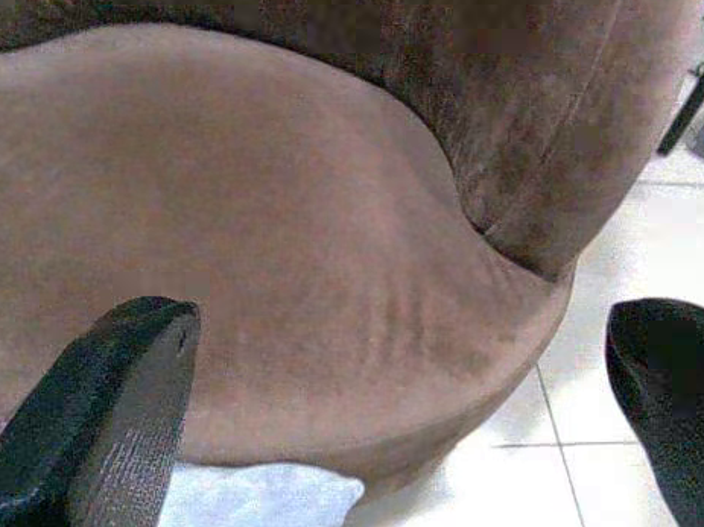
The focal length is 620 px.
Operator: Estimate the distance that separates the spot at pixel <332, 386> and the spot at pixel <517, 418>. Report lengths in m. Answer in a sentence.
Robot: It comes to 0.494m.
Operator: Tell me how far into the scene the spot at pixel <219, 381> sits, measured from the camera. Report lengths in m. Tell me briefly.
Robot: 0.478m.
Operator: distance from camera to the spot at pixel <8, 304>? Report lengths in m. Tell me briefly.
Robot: About 0.490m.
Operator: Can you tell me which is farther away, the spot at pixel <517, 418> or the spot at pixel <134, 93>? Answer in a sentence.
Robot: The spot at pixel <517, 418>, it's more distant.
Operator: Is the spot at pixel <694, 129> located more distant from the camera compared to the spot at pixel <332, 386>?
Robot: Yes.
